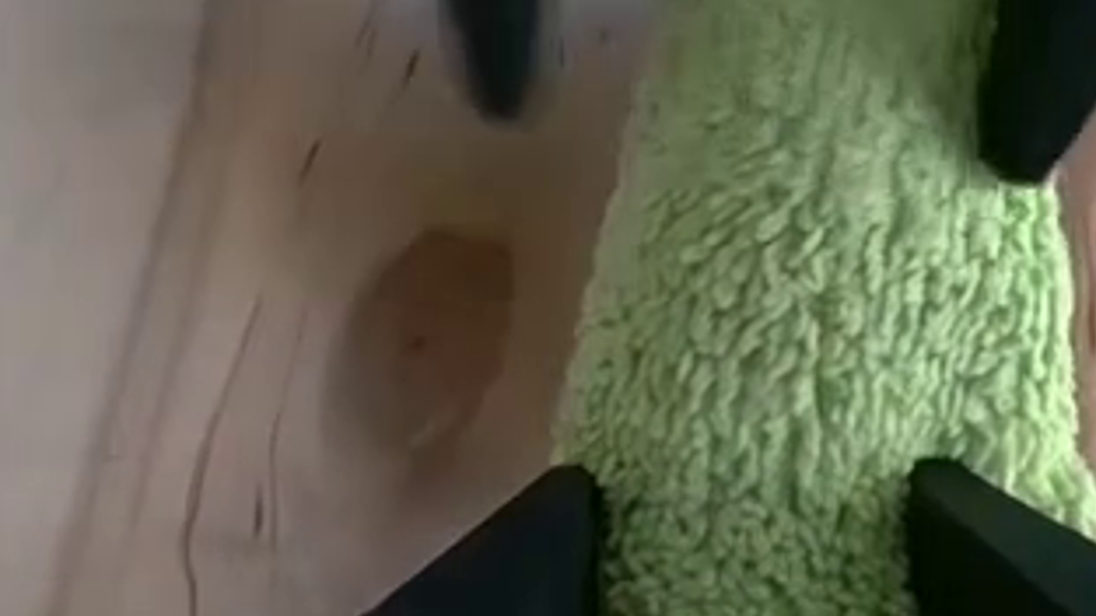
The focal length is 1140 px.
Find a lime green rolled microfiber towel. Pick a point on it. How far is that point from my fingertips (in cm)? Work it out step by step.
Where the fingertips would meet: pixel (750, 514), depth ≈ 10.9 cm
Lime green rolled microfiber towel: pixel (817, 351), depth ≈ 10.1 cm
Ahead = object depth − fingertip depth = 10.1 − 10.9 = -0.8 cm
Right of the fingertips ≈ 0.5 cm
Down from the fingertips ≈ -1.6 cm
Distance = √(ahead² + right² + down²) = √((-0.8)² + 0.5² + (-1.6)²) = 1.9 cm
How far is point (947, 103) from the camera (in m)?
0.110
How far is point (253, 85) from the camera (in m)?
0.108
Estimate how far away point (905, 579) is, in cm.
9.9
